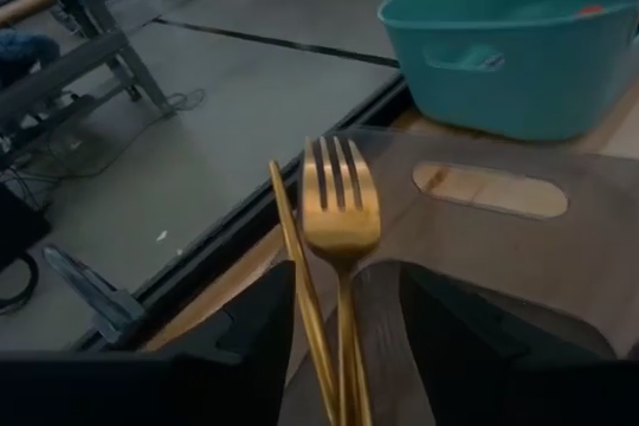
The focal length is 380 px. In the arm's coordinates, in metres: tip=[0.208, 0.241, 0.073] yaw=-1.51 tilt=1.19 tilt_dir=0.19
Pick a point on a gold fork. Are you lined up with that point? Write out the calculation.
Gold fork: at (341, 225)
Spot straight below the gripper: (400, 394)
Error right in the picture ≈ -0.003 m
Error up in the picture ≈ 0.022 m
Picture right, in the arm's axes = (cos(yaw), sin(yaw)) = (cos(-1.51), sin(-1.51)) = (0.061, -0.998)
Picture up, in the arm's axes = (-sin(yaw), cos(yaw)) = (0.998, 0.061)
Move = error right * picture right + error up * picture up = -0.003 * (0.061, -0.998) + 0.022 * (0.998, 0.061) = (0.022, 0.004) m
New position = tip + move = (0.208, 0.241) + (0.022, 0.004) = (0.230, 0.245) m
Length of the move = sqrt(0.022^2 + 0.004^2) = 0.022 m
Lined up (within 0.02 m)? 0.022 >= 0.02, so no
